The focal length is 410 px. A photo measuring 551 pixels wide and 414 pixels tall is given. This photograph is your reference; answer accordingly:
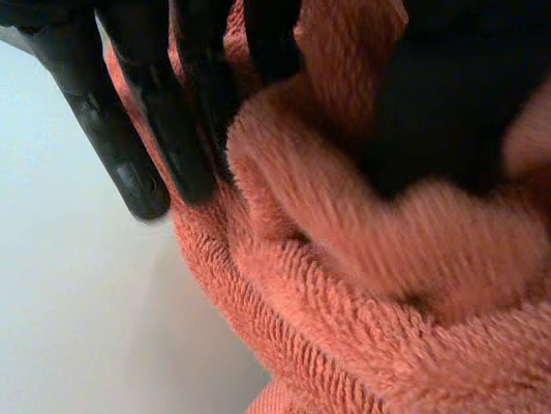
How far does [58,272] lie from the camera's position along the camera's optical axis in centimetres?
34.7

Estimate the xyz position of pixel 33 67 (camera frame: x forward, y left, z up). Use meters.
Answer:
(0.421, 0.253, 0.146)

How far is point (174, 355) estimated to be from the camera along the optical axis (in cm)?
33.7

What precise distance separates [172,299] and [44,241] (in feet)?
0.414

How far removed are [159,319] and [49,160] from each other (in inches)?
7.26

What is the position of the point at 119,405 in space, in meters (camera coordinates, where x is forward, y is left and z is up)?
(0.316, 0.126, -0.160)

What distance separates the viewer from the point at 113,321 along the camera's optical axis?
338 mm

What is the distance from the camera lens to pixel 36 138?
15.17 inches

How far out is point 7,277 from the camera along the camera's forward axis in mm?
339

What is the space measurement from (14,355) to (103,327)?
0.239 feet

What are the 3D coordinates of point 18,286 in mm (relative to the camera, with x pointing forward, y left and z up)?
(339, 223, -68)

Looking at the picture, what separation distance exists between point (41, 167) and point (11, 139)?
0.042m

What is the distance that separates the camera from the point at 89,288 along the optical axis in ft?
1.132

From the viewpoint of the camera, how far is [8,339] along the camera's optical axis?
0.321m

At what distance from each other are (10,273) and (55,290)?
41 mm

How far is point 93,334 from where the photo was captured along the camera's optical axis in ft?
1.089

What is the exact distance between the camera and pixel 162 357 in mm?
335
